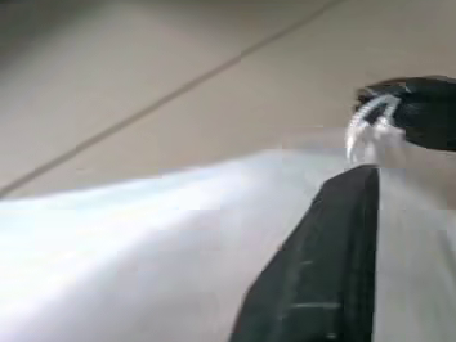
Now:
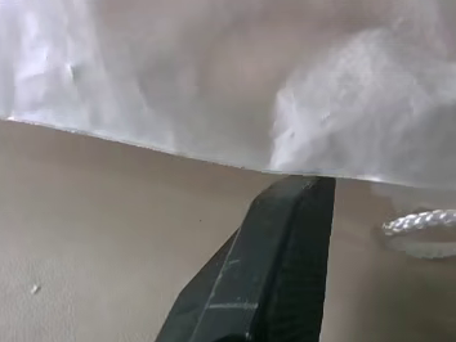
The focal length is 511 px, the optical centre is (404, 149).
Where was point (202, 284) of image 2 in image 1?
on the gripper
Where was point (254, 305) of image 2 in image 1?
on the gripper
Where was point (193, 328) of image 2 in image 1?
on the gripper
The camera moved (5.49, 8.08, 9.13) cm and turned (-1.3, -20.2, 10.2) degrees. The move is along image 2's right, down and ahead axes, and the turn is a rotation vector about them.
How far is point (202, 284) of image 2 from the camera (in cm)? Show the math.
In image 1: it moves with the camera, so can't triangulate
Depth ≈ 6.6 cm
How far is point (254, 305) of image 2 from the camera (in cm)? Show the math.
In image 1: it moves with the camera, so can't triangulate
Depth ≈ 6.2 cm
